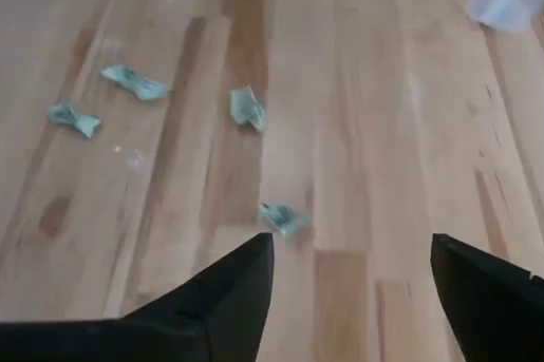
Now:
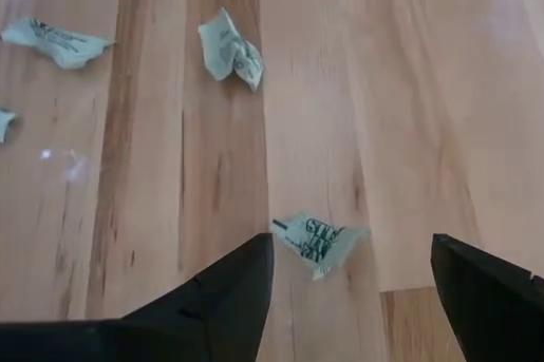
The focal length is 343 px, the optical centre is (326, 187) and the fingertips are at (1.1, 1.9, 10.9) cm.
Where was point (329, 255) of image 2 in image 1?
[289, 226]
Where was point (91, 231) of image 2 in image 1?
[144, 198]
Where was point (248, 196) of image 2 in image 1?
[247, 189]
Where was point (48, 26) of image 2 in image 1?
[135, 73]
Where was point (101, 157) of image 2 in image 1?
[155, 156]
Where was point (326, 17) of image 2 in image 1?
[307, 99]
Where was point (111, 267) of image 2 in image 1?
[155, 220]
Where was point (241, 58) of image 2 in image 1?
[254, 114]
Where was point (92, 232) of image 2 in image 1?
[144, 199]
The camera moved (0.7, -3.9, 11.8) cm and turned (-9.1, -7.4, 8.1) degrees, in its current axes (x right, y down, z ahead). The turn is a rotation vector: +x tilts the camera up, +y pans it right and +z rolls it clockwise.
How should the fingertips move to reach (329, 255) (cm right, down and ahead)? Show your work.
Match in image 1: (289, 226)
Lens distortion: small
With the camera's turn undone = (289, 226) rotated by (9.1, 7.4, -8.1) degrees = (335, 173)
Parallax in y = 173 - 255 = -82 px
Pixels from centre = 173 - 187 = -14 px
Depth = (focal length * move down - pixels from centre * move ahead) / parallax = (343 * (-3.9) - (-14) * 11.8) / (-82) = (-1337.7 - (-165.2)) / (-82) = -1172.5 / (-82) = 14.3 cm
Right of the camera = (x - centre x) * depth / focal length = (329 - 326) * 14.3 / 343 = 0.1 cm
Down from the camera = (y - centre y) * depth / focal length = (255 - 187) * 14.3 / 343 = 2.8 cm
From the fingertips = (right, down, depth) - fingertips = (0.1, 2.8, 14.3) - (1.1, 1.9, 10.9) = (-1.0, 0.9, 3.4) cm
Between the fingers? no
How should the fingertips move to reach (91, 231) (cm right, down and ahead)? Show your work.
Match in image 1: (144, 198)
Lens distortion: small
With the camera's turn undone = (144, 198) rotated by (9.1, 7.4, -8.1) degrees = (196, 166)
Parallax in x = 196 - 91 = 105 px
Pixels from centre = 196 - 326 = -130 px
Depth = (focal length * move right - pixels from centre * move ahead) / parallax = (343 * 0.7 - (-130) * 11.8) / 105 = (240.1 - (-1534)) / 105 = 1774.1 / 105 = 16.9 cm
Right of the camera = (x - centre x) * depth / focal length = (91 - 326) * 16.9 / 343 = -11.6 cm
Down from the camera = (y - centre y) * depth / focal length = (231 - 187) * 16.9 / 343 = 2.2 cm
From the fingertips = (right, down, depth) - fingertips = (-11.6, 2.2, 16.9) - (1.1, 1.9, 10.9) = (-12.7, 0.3, 6.0) cm
Between the fingers? no
